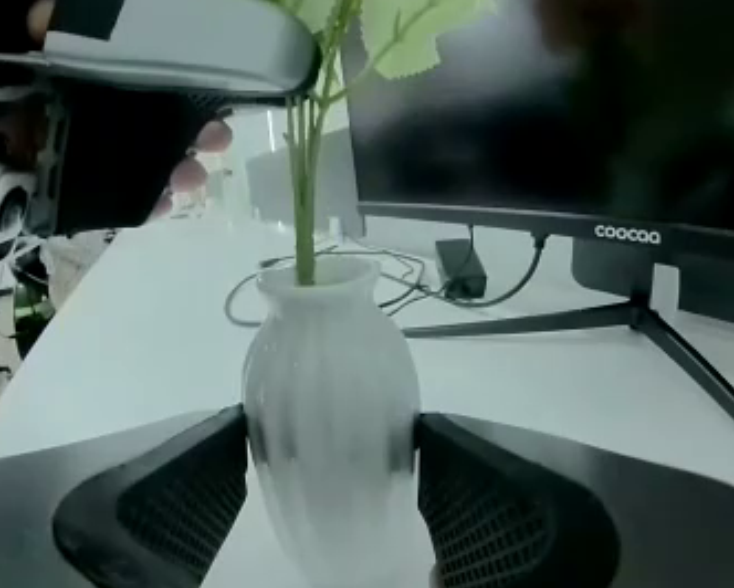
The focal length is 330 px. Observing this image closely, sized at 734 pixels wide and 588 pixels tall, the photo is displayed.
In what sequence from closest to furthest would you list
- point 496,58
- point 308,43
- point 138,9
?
point 138,9 → point 308,43 → point 496,58

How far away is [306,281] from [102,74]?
84 mm

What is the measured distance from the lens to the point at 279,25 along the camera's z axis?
65mm

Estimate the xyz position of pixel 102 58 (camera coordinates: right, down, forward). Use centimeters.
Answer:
(-5.9, -5.1, 5.0)

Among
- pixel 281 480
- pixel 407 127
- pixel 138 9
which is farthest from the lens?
pixel 407 127

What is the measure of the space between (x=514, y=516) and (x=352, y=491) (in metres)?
0.054

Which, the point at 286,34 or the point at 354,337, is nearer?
the point at 286,34

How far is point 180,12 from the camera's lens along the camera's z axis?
2.07 inches

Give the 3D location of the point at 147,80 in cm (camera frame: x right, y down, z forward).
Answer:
(-5.8, -5.5, 6.6)

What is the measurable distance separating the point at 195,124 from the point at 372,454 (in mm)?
127

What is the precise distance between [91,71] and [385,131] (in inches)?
13.00

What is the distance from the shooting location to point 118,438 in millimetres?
73

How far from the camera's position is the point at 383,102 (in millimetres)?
331

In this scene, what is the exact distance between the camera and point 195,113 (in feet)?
0.321

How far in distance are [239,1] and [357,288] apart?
0.083 m

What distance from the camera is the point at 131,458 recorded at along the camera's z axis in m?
0.066

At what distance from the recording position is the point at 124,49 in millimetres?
51

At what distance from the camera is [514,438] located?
0.286ft

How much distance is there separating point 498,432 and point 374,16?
129 millimetres

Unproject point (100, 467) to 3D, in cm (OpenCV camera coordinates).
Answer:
(-5.8, 4.1, 5.9)

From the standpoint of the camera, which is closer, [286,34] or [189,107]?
[286,34]

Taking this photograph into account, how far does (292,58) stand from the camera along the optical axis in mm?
73
